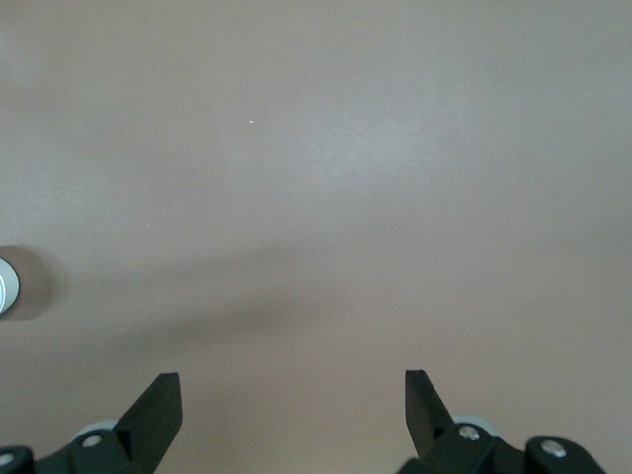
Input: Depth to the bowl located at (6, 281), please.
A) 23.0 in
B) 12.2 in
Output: A)
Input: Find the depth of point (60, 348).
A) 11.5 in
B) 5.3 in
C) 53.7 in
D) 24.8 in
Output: D)
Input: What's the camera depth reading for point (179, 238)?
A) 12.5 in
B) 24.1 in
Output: B)
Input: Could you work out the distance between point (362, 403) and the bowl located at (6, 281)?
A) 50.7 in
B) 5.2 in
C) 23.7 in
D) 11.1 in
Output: C)
